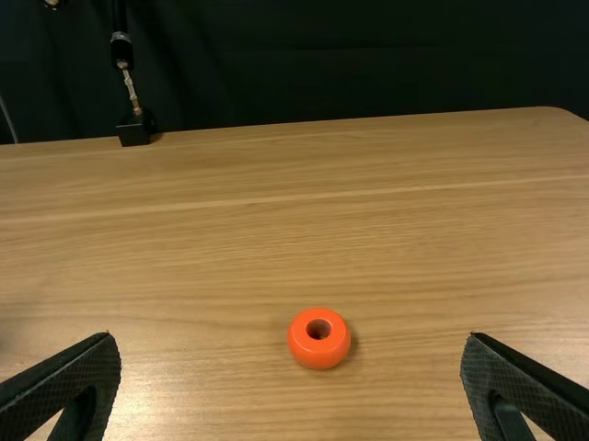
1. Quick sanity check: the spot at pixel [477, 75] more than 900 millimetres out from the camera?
Nope
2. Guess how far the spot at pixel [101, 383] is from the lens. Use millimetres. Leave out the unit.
87
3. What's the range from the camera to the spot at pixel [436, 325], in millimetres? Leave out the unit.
264
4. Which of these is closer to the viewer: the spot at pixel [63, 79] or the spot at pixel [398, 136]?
spot at pixel [398, 136]
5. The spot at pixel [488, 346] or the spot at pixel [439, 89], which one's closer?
spot at pixel [488, 346]
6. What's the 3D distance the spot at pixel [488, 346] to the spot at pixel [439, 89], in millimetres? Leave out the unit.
690
